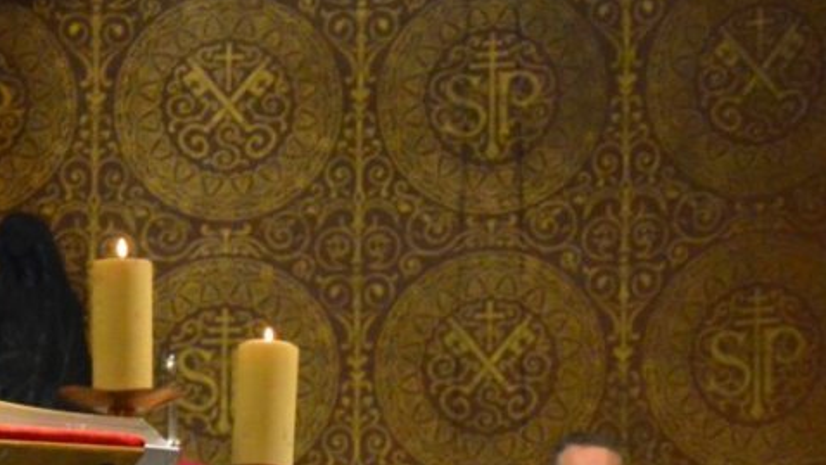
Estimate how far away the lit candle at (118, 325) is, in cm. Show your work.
Edges: (120, 237), (120, 394)
True size ≈ 17.7 cm
Size in pixels = 394 - 237 = 157 px
Focal length ≈ 5550 px
Depth = focal length × true size / size in pixels = 5550 × 17.7 / 157 = 625.7 cm
